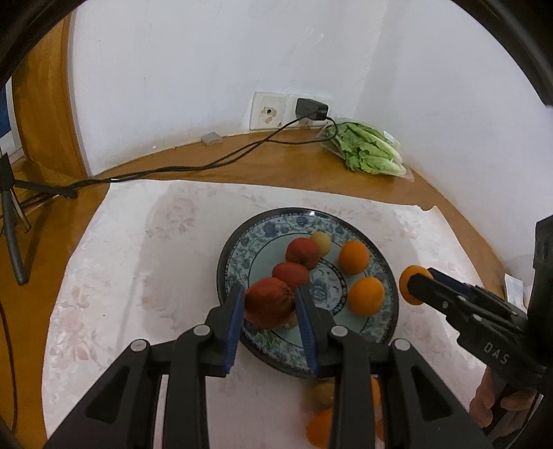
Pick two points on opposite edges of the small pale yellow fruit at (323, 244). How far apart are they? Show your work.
Physical size ≈ 2.4 cm
Edges: (316, 231), (328, 252)
Apparent size = √((328 - 316)² + (252 - 231)²) = 24 px
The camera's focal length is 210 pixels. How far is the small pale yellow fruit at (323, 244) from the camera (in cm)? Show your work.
Distance from the camera = focal length · physical size / apparent size = 210 · 2.4 / 24 = 21.0 cm
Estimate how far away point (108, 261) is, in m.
0.16
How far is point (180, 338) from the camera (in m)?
0.07
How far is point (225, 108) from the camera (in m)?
0.34
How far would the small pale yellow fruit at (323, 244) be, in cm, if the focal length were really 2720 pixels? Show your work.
Distance from the camera = focal length · physical size / apparent size = 2720 · 2.4 / 24 = 272.0 cm
